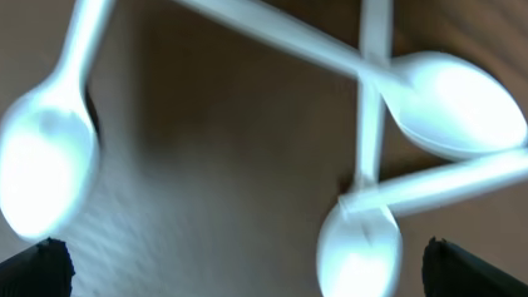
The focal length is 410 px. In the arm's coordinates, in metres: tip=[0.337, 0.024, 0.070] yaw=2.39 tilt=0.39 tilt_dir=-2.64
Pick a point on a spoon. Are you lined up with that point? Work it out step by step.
Spoon: pixel (45, 147)
Where the gripper would land: (215, 181)
Gap right in the picture ≈ -0.067 m
Gap up in the picture ≈ 0.016 m
Picture right, in the arm's axes = (cos(yaw), sin(yaw)) = (cos(2.39), sin(2.39)) = (-0.731, 0.683)
Picture up, in the arm's axes = (-sin(yaw), cos(yaw)) = (-0.683, -0.731)
Move = gap right * picture right + gap up * picture up = -0.067 * (-0.731, 0.683) + 0.016 * (-0.683, -0.731) = (0.038, -0.057) m
Target = tip + move = (0.337, 0.024) + (0.038, -0.057) = (0.375, -0.033) m
Distance to move = sqrt(0.038^2 + (-0.057)^2) = 0.069 m
Lined up (within 0.02 m)? 0.069 >= 0.02, so no
